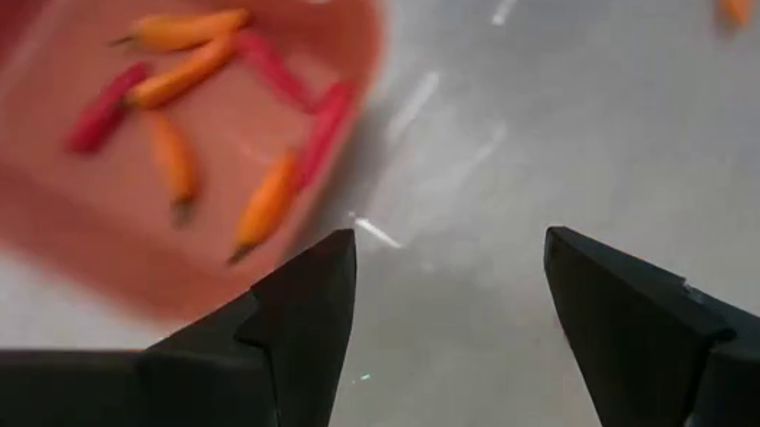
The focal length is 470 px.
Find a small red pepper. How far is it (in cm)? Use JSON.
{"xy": [103, 112], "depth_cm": 22.8}
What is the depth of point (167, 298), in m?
0.165
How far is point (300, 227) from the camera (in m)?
0.230
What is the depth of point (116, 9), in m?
0.248
